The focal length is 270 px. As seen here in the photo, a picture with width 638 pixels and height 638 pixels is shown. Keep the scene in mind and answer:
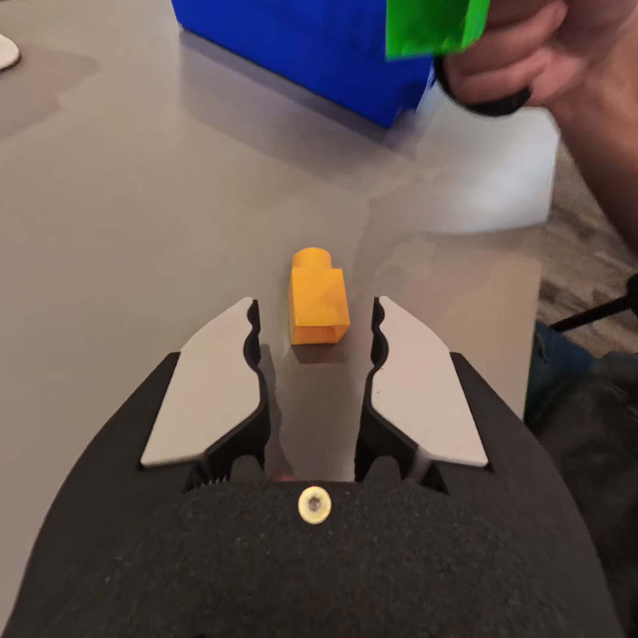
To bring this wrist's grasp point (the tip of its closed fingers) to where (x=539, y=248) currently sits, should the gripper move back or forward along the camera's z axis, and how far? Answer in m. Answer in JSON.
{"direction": "forward", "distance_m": 0.106}

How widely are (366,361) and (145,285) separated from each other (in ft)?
0.491

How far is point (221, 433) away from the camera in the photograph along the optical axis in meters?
0.065

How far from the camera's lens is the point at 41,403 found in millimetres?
135

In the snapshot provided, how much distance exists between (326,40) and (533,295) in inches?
11.62

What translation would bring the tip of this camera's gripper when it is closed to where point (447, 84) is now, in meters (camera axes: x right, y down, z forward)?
(0.090, -0.152, 0.042)

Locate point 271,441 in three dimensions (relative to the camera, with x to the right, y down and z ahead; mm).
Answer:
(-26, 67, 146)

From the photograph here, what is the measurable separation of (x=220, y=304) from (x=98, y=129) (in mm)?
189

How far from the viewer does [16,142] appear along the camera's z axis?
0.648 feet

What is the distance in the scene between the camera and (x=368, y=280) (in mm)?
201

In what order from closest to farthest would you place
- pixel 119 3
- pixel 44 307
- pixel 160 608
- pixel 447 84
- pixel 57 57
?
pixel 160 608
pixel 44 307
pixel 447 84
pixel 57 57
pixel 119 3

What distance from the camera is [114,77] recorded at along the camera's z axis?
0.806 feet

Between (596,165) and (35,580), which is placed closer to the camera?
(35,580)

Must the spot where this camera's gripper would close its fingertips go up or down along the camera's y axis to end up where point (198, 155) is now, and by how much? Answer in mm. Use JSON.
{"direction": "up", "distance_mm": 127}

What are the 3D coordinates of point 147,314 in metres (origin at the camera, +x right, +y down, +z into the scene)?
(-0.104, -0.003, 0.163)

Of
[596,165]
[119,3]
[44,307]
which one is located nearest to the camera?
[44,307]

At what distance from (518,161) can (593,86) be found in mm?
122

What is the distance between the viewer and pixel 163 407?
72mm

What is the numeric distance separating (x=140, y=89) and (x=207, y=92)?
0.058m

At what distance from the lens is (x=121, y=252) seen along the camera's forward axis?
17.6 centimetres

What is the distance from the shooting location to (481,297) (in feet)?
0.698

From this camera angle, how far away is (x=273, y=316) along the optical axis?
6.94 inches

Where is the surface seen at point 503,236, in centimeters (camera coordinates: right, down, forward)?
(17.1, -7.6, 24.8)

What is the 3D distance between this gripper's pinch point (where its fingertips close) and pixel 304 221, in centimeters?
9.9

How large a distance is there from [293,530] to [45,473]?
0.494 feet

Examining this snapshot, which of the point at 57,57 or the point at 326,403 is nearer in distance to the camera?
the point at 326,403

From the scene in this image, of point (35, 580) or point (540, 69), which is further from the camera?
point (540, 69)
